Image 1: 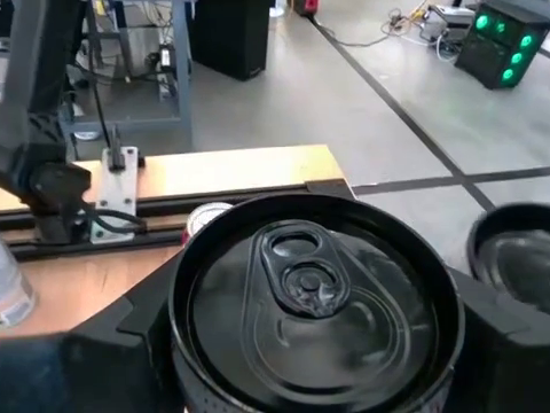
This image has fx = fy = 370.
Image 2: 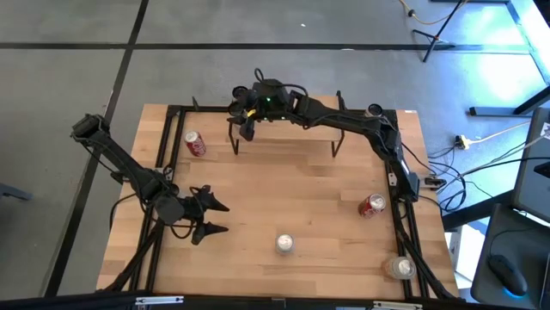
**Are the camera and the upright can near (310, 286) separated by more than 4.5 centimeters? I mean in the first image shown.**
Yes.

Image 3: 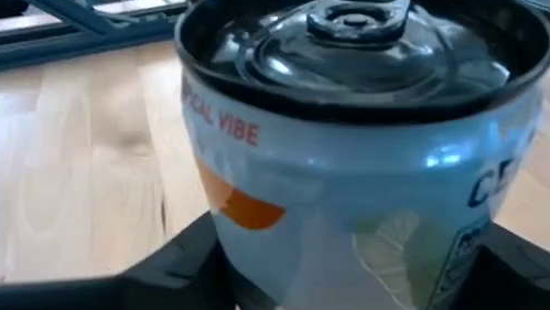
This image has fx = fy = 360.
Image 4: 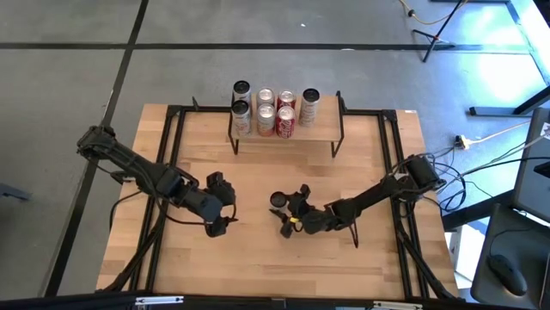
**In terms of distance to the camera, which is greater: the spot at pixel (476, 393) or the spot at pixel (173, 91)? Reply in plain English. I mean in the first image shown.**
Between the spot at pixel (173, 91) and the spot at pixel (476, 393), the one that lies farther from the camera is the spot at pixel (173, 91).

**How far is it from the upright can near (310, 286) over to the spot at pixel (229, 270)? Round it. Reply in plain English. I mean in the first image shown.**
The actual distance between the upright can near (310, 286) and the spot at pixel (229, 270) is close to 2 centimeters.

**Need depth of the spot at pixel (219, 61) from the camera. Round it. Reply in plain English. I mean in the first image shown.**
From the lens, the spot at pixel (219, 61) is about 263 centimeters away.

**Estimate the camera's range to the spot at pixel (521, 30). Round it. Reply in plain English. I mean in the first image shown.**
The z-distance from the camera to the spot at pixel (521, 30) is 271 centimeters.

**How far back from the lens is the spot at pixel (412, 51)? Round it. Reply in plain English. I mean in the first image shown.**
The spot at pixel (412, 51) has a depth from the camera of 335 centimeters.

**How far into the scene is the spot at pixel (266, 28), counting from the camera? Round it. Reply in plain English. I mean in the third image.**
From the lens, the spot at pixel (266, 28) is about 8 centimeters away.

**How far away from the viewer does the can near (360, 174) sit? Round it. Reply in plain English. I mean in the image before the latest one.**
The can near (360, 174) sits 5 centimeters from the camera.

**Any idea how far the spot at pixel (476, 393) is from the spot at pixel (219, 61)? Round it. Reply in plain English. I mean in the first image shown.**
Measured in 3D, the distance from the spot at pixel (476, 393) to the spot at pixel (219, 61) is 281 centimeters.

